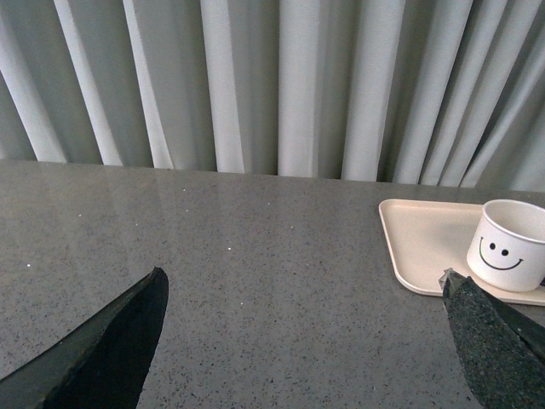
Operator: Need depth of the surface at 31,250 from the camera. (in cm) Round it.
Robot: 49 centimeters.
Operator: Need depth of the surface at 277,122 from the camera. (in cm) Round it.
Robot: 67 centimeters.
Operator: Need depth of the surface at 187,218 from the camera. (in cm) Round it.
Robot: 56 centimeters.
